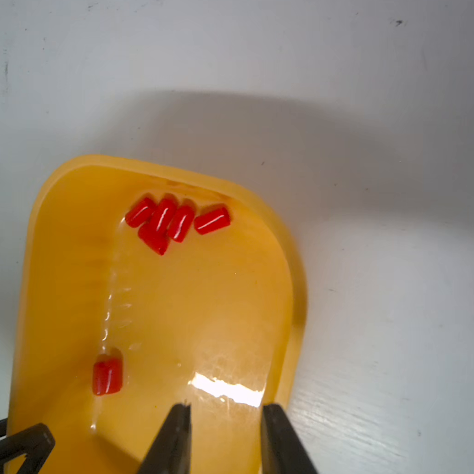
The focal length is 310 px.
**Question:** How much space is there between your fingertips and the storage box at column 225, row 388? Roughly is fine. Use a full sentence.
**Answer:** From the end effector fingertips to the storage box at column 225, row 388 it is 12 cm.

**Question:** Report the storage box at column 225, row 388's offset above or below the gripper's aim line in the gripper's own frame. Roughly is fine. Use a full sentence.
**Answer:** The up/down offset of the storage box at column 225, row 388 from the tool axis, in the end effector's frame, is 8 cm down.

